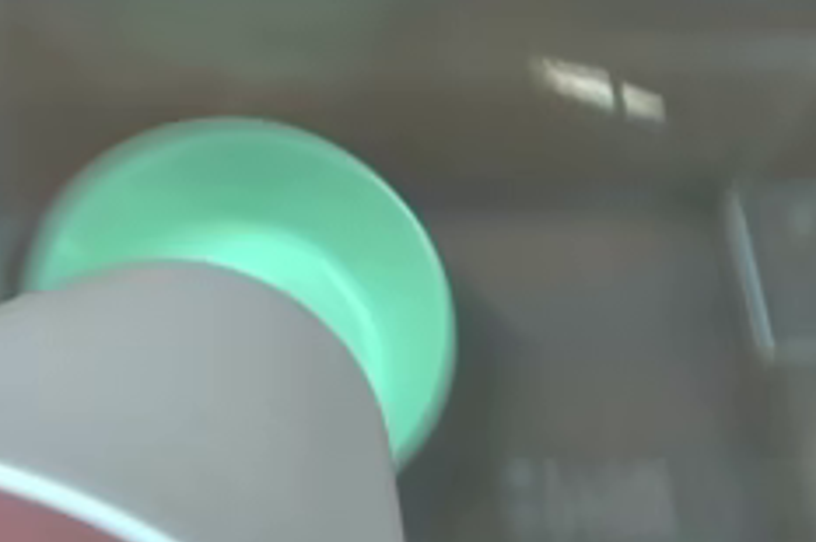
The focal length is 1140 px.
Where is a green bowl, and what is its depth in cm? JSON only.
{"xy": [239, 197], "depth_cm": 34.7}
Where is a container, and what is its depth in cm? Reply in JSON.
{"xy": [775, 162], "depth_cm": 42.9}
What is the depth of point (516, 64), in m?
0.348
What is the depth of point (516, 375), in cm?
40.7
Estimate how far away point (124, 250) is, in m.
0.334
